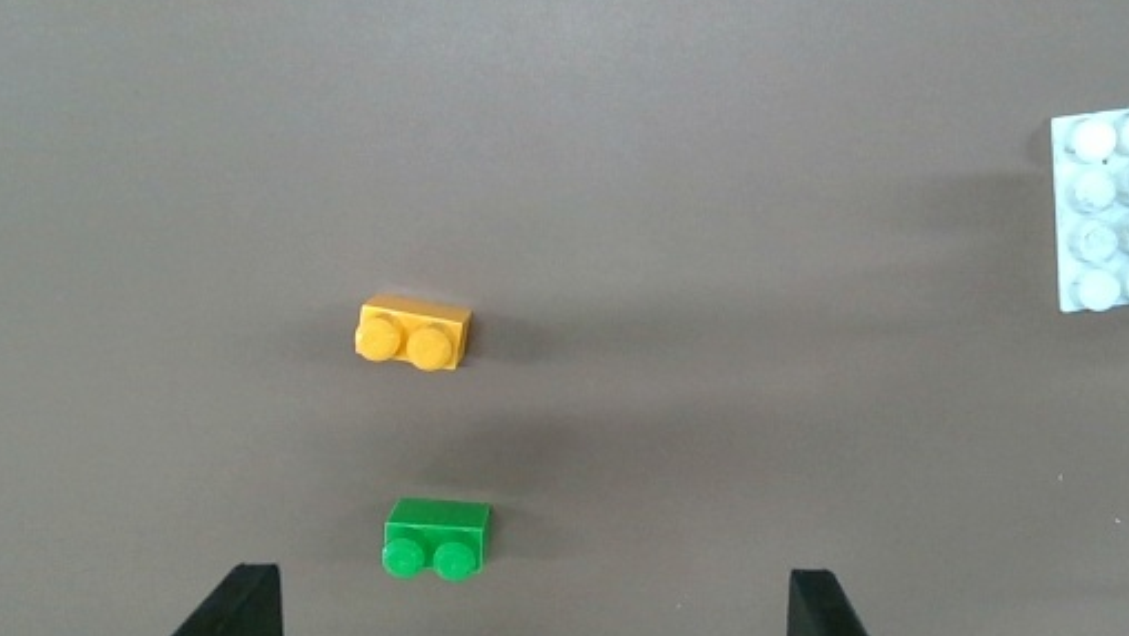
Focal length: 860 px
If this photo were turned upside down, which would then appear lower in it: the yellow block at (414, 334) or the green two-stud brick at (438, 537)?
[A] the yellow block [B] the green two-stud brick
A

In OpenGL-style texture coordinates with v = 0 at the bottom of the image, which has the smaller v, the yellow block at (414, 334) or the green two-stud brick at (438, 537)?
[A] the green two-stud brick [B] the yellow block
A

